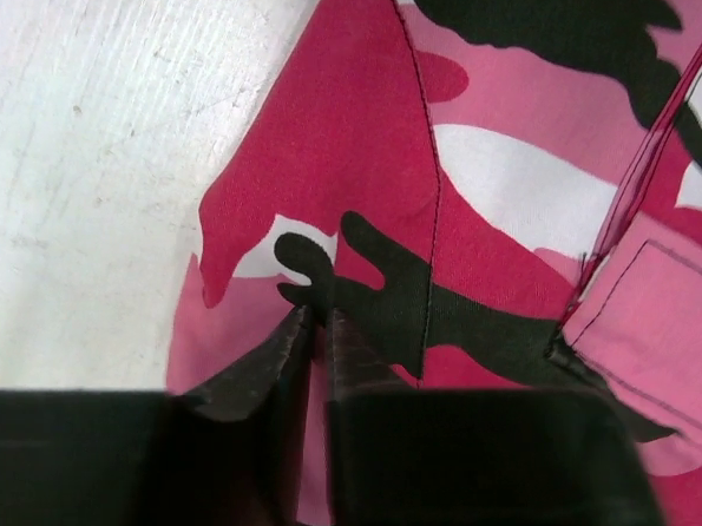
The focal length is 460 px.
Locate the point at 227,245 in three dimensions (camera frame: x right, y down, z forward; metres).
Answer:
(-0.039, -0.005, 0.146)

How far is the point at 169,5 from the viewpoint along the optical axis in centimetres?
16.9

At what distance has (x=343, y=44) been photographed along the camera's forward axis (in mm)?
144

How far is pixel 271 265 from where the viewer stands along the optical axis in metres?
0.146

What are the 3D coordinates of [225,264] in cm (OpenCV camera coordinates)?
(-4.0, 0.1, 14.7)

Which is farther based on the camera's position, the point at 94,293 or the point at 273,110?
the point at 94,293

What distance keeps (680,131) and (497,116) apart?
76 mm

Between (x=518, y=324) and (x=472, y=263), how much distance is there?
28 millimetres

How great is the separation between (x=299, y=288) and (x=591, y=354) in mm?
109

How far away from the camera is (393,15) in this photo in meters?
0.144

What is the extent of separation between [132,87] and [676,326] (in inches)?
8.63

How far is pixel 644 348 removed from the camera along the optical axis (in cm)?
17.0

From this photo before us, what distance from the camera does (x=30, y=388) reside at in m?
0.182

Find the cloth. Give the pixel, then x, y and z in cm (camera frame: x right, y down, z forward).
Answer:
(499, 192), at (5.1, -2.4, 16.2)

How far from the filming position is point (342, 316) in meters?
0.145

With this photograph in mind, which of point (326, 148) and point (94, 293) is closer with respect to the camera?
point (326, 148)

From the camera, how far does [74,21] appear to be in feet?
0.548
